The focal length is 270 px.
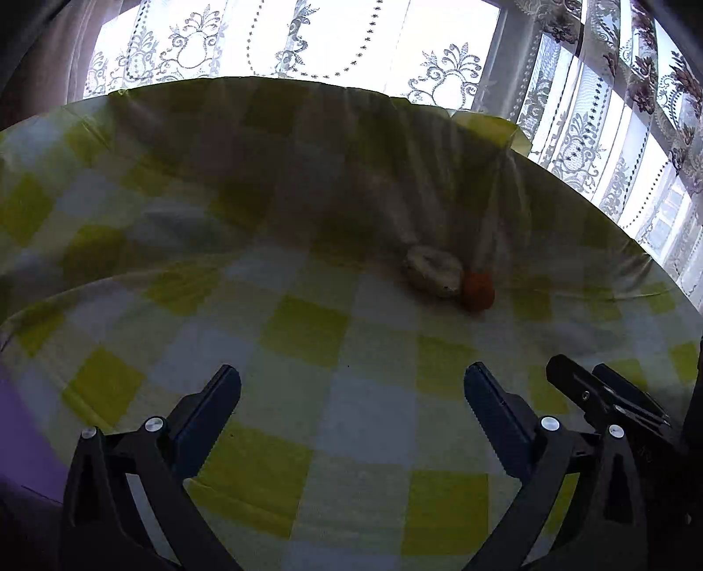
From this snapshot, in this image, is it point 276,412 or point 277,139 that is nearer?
point 276,412

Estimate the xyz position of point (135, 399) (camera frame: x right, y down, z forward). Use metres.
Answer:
(-0.133, 0.066, 0.115)

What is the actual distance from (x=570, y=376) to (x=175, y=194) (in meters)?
0.348

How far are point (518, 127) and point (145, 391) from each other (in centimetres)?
40.2

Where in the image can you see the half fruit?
[433, 270]

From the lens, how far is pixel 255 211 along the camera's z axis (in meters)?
0.254

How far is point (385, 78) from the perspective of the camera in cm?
25.6

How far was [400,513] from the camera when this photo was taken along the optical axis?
0.355 ft

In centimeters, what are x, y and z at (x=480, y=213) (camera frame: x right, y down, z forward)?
(13.6, -8.4, 26.0)

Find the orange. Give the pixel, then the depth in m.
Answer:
(478, 290), 0.244 m

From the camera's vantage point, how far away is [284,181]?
0.796ft

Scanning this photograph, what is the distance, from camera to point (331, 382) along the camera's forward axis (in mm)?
166

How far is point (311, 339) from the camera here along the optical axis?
0.621 feet

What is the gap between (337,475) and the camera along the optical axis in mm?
121

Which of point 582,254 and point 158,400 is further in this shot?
point 582,254

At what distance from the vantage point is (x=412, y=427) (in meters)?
0.153

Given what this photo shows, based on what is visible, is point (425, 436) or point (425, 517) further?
point (425, 436)

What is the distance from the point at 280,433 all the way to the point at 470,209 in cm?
26.8

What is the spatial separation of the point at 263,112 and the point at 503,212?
10.66 inches

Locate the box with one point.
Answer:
[17, 444]
